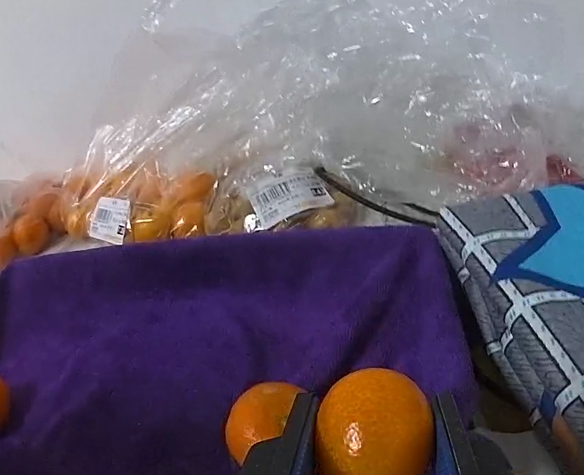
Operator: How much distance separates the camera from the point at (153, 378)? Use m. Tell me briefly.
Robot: About 0.219 meters.
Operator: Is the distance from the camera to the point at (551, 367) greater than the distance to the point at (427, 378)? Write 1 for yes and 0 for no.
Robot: 0
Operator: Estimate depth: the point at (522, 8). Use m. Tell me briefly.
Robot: About 0.295 meters.
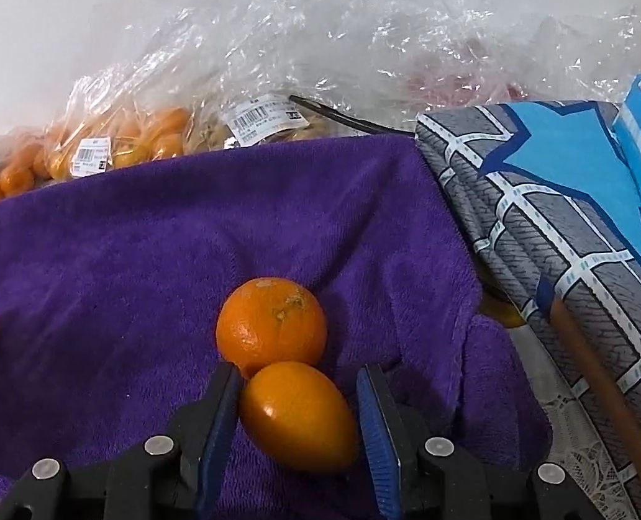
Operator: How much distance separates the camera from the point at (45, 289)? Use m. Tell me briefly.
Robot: About 0.198 meters.
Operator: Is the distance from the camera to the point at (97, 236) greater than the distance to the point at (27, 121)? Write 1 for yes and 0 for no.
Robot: 0
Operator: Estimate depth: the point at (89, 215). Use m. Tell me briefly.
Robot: About 0.231 meters.
